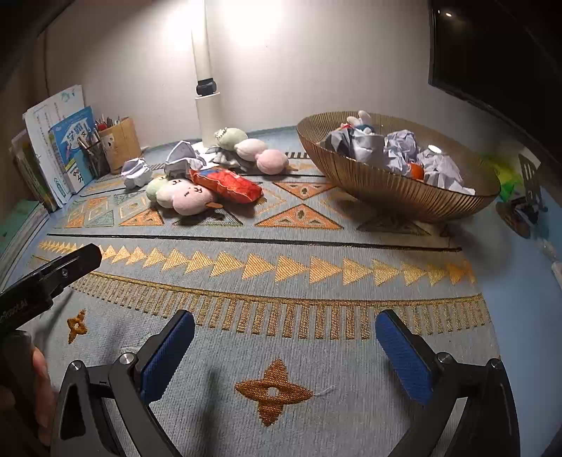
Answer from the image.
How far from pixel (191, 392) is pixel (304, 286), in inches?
4.4 inches.
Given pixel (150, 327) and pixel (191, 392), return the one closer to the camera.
Pixel (191, 392).
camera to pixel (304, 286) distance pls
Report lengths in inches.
6.3 inches.
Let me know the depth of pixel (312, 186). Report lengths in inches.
10.2 inches.
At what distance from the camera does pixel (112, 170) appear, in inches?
14.6 inches.
